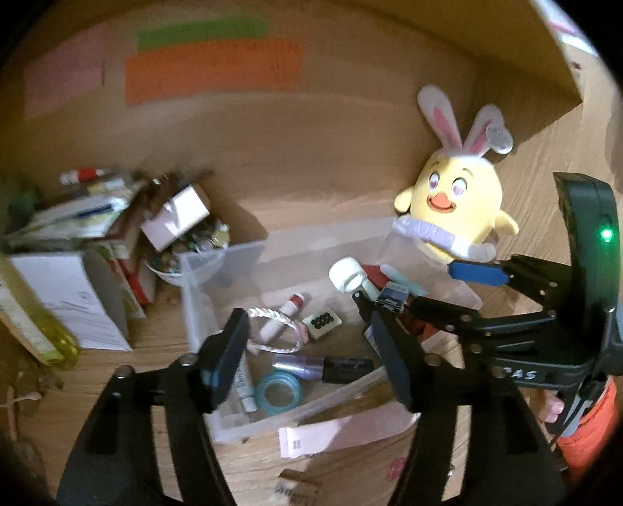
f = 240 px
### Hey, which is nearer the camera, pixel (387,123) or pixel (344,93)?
pixel (344,93)

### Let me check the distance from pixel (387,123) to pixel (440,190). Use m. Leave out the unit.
0.122

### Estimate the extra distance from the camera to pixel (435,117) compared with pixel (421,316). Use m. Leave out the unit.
0.130

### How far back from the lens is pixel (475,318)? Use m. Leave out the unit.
0.113

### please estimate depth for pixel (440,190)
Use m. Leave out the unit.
0.295

